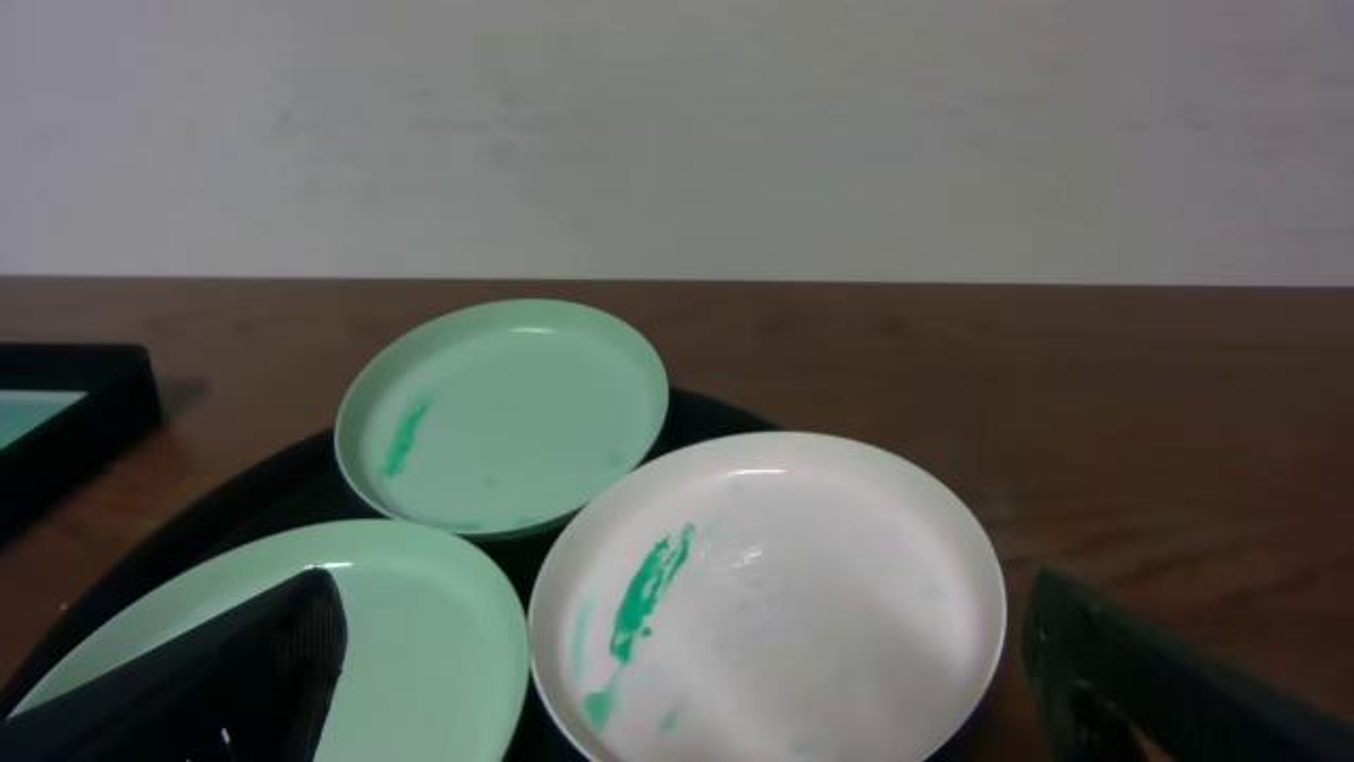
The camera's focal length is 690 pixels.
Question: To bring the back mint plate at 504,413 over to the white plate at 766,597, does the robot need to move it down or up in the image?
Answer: down

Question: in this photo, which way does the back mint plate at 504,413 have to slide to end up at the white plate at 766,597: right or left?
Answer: right

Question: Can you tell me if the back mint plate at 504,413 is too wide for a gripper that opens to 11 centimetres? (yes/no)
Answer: yes

